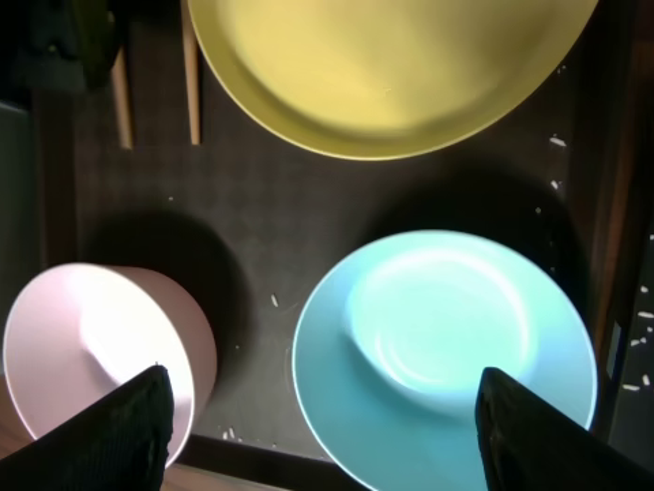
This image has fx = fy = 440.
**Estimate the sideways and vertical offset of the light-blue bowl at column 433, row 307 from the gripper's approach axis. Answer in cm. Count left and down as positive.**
(-5.6, 4.8)

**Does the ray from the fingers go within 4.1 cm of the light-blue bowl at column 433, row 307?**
no

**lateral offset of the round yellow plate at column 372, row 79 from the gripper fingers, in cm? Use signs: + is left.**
-2.5

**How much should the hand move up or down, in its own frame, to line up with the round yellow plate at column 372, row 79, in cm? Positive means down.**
-5.5

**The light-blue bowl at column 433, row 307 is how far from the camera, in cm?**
21.8

